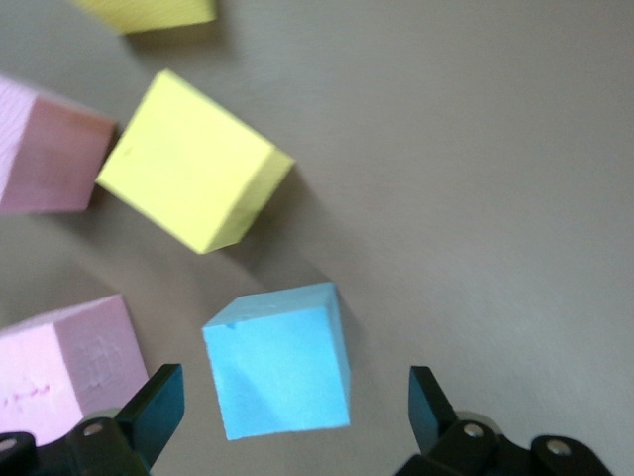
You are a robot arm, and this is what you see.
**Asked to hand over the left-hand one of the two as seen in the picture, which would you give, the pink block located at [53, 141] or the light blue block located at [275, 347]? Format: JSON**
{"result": "the pink block"}

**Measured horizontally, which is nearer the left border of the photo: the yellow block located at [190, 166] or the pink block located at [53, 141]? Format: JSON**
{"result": "the pink block"}

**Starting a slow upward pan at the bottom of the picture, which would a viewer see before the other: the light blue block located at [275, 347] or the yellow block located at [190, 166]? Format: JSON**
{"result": "the light blue block"}

